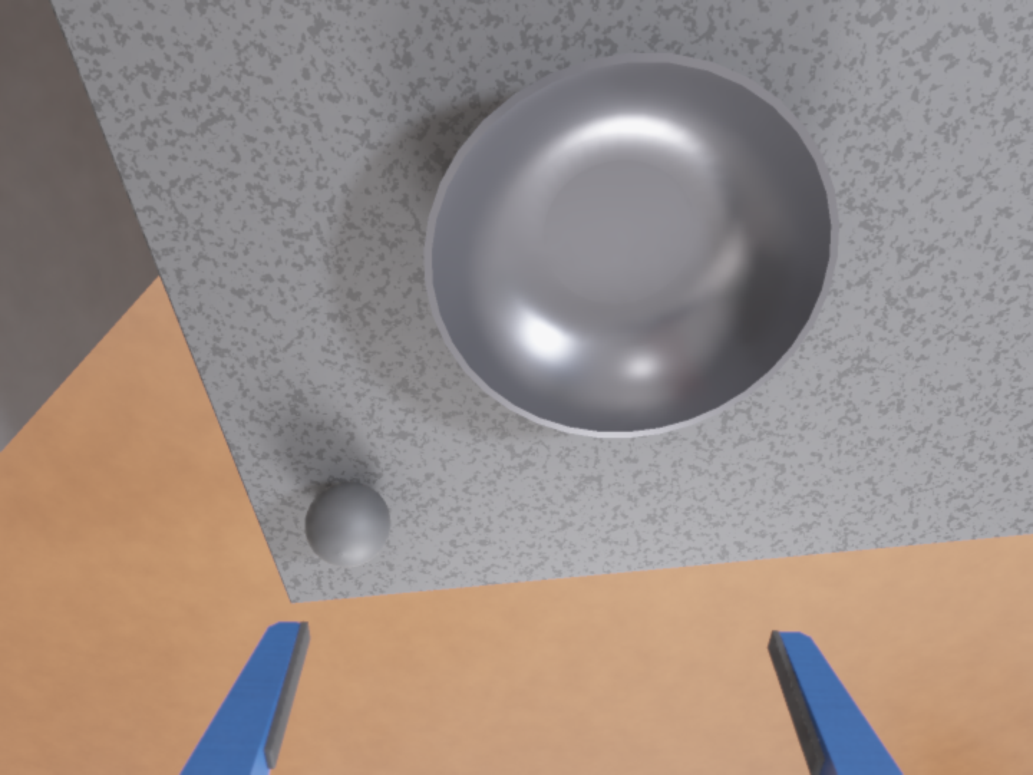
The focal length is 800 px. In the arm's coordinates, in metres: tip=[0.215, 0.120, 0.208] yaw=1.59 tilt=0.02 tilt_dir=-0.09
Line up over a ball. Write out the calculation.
Ball: pixel (347, 524)
Going straight down, the gripper lands at: (526, 202)
Gap right in the image: about -0.081 m
Gap up in the image: about -0.151 m
Image right, in the arm's axes = (cos(yaw), sin(yaw)) = (cos(1.59), sin(1.59)) = (-0.019, 1.000)
Image up, in the arm's axes = (-sin(yaw), cos(yaw)) = (-1.000, -0.019)
Move = gap right * image right + gap up * image up = -0.081 * (-0.019, 1.000) + (-0.151) * (-1.000, -0.019) = (0.153, -0.078) m
New position = tip + move = (0.215, 0.120) + (0.153, -0.078) = (0.368, 0.042) m
Length of the move = sqrt(0.153^2 + (-0.078)^2) = 0.172 m
Lined up before moving (within 0.02 m)? 0.172 >= 0.02, so no
